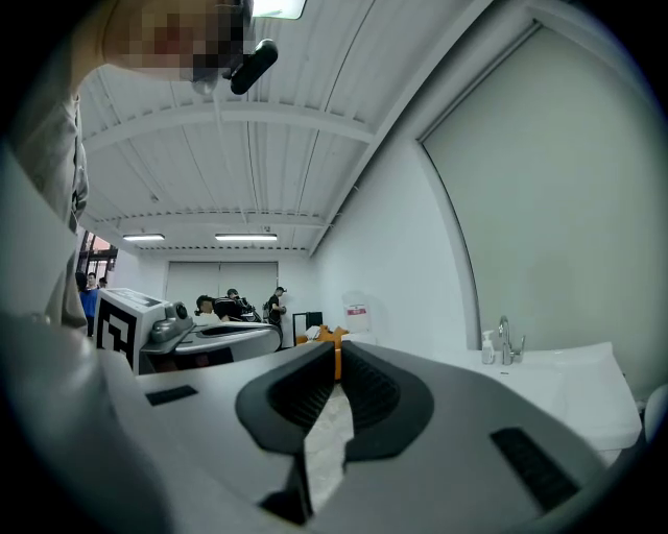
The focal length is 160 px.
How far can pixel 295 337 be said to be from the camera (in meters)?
3.312

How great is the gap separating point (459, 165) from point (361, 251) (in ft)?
4.330

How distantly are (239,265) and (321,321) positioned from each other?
271.4 cm

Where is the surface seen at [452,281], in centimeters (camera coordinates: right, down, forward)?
(68.2, 8.3, 82.6)

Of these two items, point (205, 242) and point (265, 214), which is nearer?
point (265, 214)

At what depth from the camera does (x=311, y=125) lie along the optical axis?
107.3 cm

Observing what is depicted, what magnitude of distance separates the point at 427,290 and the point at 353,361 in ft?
3.650

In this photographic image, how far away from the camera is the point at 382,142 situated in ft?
4.562

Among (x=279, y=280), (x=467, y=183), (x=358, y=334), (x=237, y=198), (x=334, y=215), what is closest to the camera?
(x=467, y=183)

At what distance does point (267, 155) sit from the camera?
1471mm

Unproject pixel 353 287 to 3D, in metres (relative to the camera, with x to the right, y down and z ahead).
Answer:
(0.200, 0.271, 2.102)

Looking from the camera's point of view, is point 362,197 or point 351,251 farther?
point 351,251

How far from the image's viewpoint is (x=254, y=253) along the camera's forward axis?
4040 mm

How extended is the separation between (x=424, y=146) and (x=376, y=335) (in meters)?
1.883

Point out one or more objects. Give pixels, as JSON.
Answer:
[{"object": "faucet", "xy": [506, 342]}]

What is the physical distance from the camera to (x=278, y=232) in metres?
3.284

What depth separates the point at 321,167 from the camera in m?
1.744

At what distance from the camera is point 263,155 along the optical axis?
4.776 ft
